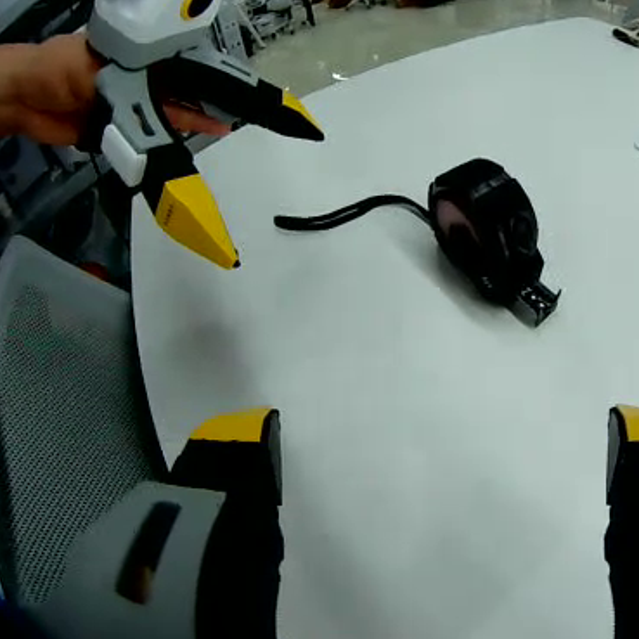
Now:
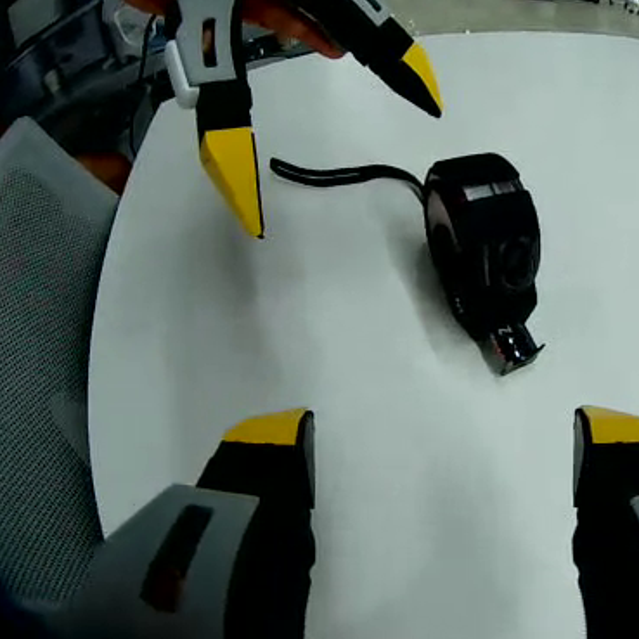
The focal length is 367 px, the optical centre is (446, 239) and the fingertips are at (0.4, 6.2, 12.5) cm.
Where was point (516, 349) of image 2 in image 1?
[540, 302]
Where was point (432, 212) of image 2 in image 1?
[442, 217]
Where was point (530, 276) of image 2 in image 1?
[534, 243]
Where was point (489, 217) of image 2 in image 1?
[493, 206]
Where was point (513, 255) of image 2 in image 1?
[521, 226]
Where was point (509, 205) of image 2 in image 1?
[505, 192]
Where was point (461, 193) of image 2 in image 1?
[468, 193]
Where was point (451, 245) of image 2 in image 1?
[469, 237]
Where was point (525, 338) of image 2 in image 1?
[544, 291]
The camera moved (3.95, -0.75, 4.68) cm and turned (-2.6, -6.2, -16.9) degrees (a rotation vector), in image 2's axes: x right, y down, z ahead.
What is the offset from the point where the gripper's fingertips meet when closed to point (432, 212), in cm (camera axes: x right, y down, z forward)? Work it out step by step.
In image 1: (442, 217)
Lens distortion: small
Corrected for the turn = (442, 217) rotated by (2.6, 6.2, 16.9) degrees = (490, 206)
Disparity in x = 490 - 432 = 58 px
Pixels from centre = 490 - 446 = 44 px
Depth = (focal length × move right - pixels from centre × move ahead) / disparity = (367 × 3.95 - 44 × 4.68) / 58 = (1449.65 - 205.92) / 58 = 1243.73 / 58 = 21.4 cm
Right of the camera = (x - centre x) × depth / focal length = (432 - 446) × 21.4 / 367 = -0.8 cm
Down from the camera = (y - centre y) × depth / focal length = (212 - 239) × 21.4 / 367 = -1.6 cm
From the fingertips = (right, down, depth) - fingertips = (-0.8, -1.6, 21.4) - (0.4, 6.2, 12.5) = (-1.2, -7.8, 8.9) cm
Between the fingers? no
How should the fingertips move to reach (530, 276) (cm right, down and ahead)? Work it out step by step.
In image 1: (534, 243)
Lens distortion: small
Corrected for the turn = (534, 243) rotated by (2.6, 6.2, 16.9) degrees = (574, 259)
Disparity in x = 574 - 530 = 44 px
Pixels from centre = 574 - 446 = 128 px
Depth = (focal length × move right - pixels from centre × move ahead) / disparity = (367 × 3.95 - 128 × 4.68) / 44 = (1449.65 - 599.04) / 44 = 850.61 / 44 = 19.3 cm
Right of the camera = (x - centre x) × depth / focal length = (530 - 446) × 19.3 / 367 = 4.4 cm
Down from the camera = (y - centre y) × depth / focal length = (276 - 239) × 19.3 / 367 = 1.9 cm
From the fingertips = (right, down, depth) - fingertips = (4.4, 1.9, 19.3) - (0.4, 6.2, 12.5) = (4.0, -4.3, 6.8) cm
Between the fingers? no
